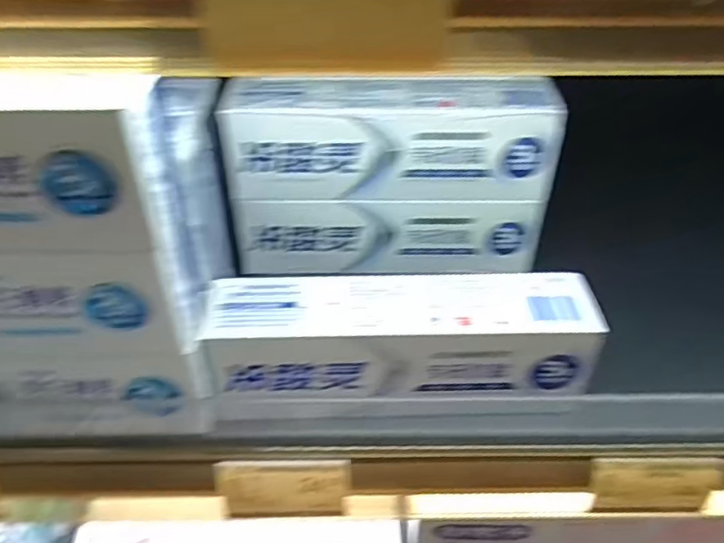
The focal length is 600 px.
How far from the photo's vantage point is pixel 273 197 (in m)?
0.37

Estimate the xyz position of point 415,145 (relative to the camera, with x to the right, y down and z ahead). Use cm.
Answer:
(3.1, -7.3, 34.4)

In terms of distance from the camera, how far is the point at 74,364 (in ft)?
0.91

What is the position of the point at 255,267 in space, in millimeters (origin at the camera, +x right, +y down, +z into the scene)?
(-71, -3, 400)

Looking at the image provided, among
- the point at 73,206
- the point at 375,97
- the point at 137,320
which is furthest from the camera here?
the point at 375,97

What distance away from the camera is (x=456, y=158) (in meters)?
0.35

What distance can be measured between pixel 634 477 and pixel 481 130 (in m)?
0.20

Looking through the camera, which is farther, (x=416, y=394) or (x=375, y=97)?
(x=375, y=97)

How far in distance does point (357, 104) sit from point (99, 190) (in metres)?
0.17

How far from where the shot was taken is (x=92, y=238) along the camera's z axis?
8.93 inches

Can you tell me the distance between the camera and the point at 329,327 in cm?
28.1

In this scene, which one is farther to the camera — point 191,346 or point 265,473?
point 265,473

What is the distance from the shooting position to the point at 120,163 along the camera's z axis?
0.680ft

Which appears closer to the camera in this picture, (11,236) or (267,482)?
(11,236)

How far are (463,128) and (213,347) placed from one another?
181 mm

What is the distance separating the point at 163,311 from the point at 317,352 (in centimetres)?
7.5

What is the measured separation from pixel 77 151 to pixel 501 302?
7.75 inches

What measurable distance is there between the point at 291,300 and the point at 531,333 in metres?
0.12

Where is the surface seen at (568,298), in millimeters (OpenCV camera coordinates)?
(103, 14, 298)

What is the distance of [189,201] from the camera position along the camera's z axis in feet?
0.92

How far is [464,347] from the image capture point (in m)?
0.29

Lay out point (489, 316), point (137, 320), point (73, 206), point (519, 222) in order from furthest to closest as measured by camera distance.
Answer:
point (519, 222)
point (489, 316)
point (137, 320)
point (73, 206)

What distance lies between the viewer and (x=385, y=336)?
280 mm
